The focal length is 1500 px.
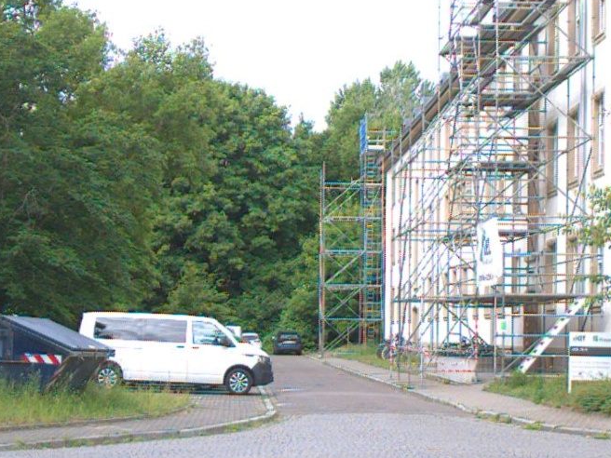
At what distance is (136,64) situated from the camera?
64396 mm

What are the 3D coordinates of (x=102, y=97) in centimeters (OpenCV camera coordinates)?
(-870, -539, 6495)

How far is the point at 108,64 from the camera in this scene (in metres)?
64.3

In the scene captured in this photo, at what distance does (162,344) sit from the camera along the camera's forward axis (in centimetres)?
3879

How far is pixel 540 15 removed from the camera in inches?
1952

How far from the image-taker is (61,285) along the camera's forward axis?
194 feet

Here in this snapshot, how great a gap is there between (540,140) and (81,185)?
54.0 ft

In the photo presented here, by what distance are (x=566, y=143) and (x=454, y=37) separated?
5814mm

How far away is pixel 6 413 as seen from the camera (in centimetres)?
2362

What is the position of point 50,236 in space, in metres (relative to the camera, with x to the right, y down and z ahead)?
(-9.47, 0.28, 55.78)

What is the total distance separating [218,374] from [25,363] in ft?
45.0

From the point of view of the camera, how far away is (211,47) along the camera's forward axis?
68.6 meters

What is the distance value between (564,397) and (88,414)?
10.8m

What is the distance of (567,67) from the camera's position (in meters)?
42.4

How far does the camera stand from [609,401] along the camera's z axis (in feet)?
92.2

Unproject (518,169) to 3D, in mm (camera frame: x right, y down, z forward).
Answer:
(6849, -1795, 48906)

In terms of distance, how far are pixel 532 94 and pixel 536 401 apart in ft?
54.4
